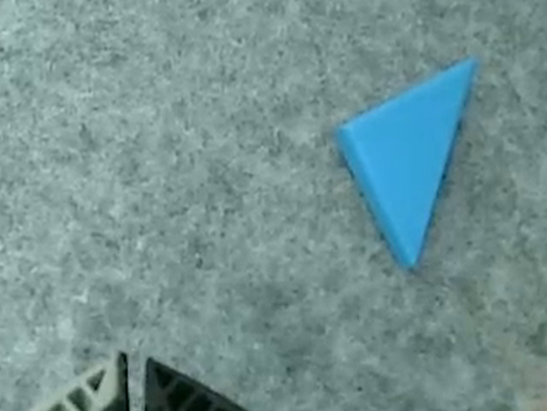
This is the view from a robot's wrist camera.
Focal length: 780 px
**Distance between the spot at (169, 111) and the spot at (411, 242) please
Options: 6 cm | 9 cm | 3 cm | 4 cm**
6 cm

**Tell me the distance from the camera to the small blue triangle at pixel (411, 175).
Options: 30 cm | 10 cm | 6 cm | 17 cm**
17 cm

**Between the spot at (213, 16) and the small blue triangle at pixel (411, 175), how far is it in centimetres?**
6 cm

**What's the distance between the spot at (459, 35) and the spot at (480, 406)?
Options: 4 cm | 8 cm | 18 cm**
8 cm

**How far back from the lens is the spot at (411, 242)?
Options: 17 cm | 30 cm**
17 cm

